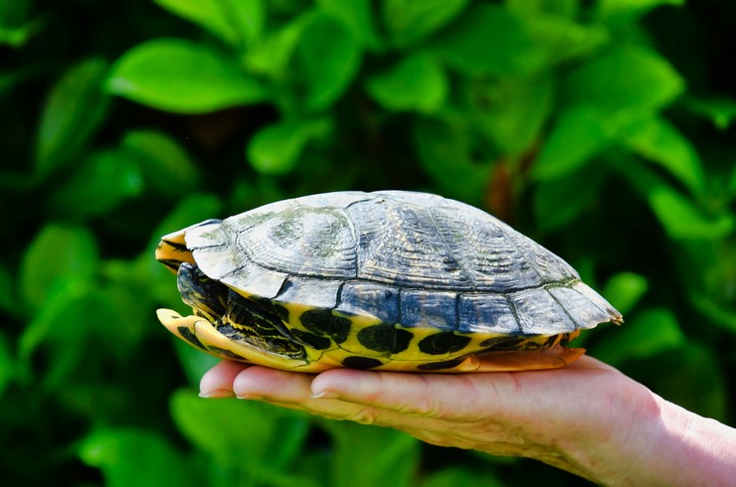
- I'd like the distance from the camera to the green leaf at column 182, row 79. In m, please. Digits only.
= 0.712
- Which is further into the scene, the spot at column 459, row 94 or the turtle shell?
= spot at column 459, row 94
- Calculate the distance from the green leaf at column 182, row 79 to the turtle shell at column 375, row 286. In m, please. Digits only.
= 0.302
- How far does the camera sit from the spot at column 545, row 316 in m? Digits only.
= 0.463
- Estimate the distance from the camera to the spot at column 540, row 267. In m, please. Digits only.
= 0.483
